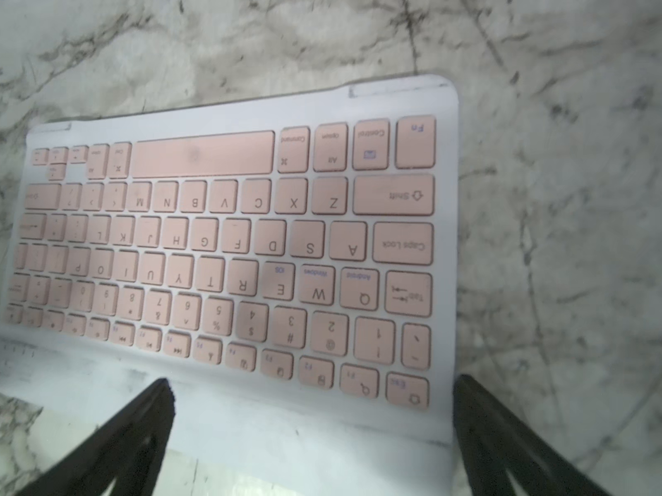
Operator: depth of pixel (583, 355)
a: 20.0 centimeters b: 4.7 centimeters c: 9.7 centimeters
Robot: c
Operator: Camera-to-pixel (380, 343) range?
a: 41.8 centimeters b: 82.2 centimeters c: 10.8 centimeters d: 21.2 centimeters
Robot: c
Operator: depth from camera for pixel (276, 172)
a: 12.5 centimeters b: 6.3 centimeters
Robot: a
Operator: Give the depth of pixel (579, 16) relative to the camera.
a: 5.3 centimeters b: 10.4 centimeters c: 1.4 centimeters d: 2.7 centimeters
Robot: b
Operator: At what distance from the camera does pixel (9, 222) appear?
a: 17.4 centimeters b: 59.6 centimeters c: 26.2 centimeters d: 39.5 centimeters
Robot: a
Operator: Of the two, pixel (85, 51) and pixel (374, 196), which one is farther back?
a: pixel (374, 196) b: pixel (85, 51)
Robot: b
Operator: Q: distance between pixel (9, 222) and pixel (380, 343)?
a: 118.9 centimeters b: 25.5 centimeters c: 71.2 centimeters d: 42.6 centimeters
Robot: b
